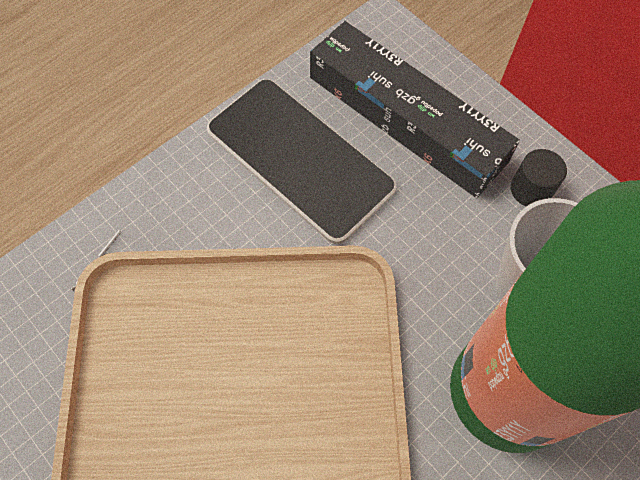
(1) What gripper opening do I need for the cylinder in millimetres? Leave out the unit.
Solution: 34
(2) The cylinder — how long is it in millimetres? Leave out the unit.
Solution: 48
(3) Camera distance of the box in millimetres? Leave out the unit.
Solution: 540
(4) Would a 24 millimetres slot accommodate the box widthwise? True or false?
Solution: False
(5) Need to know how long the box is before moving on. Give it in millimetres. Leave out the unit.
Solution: 187
